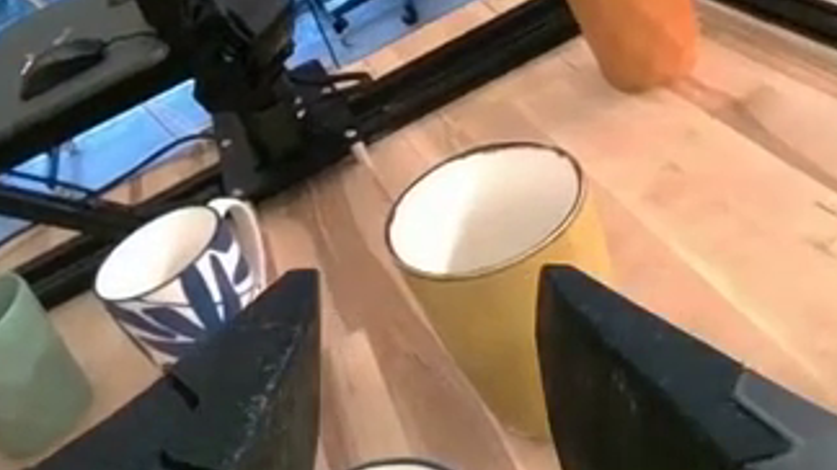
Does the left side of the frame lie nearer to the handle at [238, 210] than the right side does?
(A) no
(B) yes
(B)
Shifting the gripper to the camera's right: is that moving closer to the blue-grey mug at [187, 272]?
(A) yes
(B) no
(B)
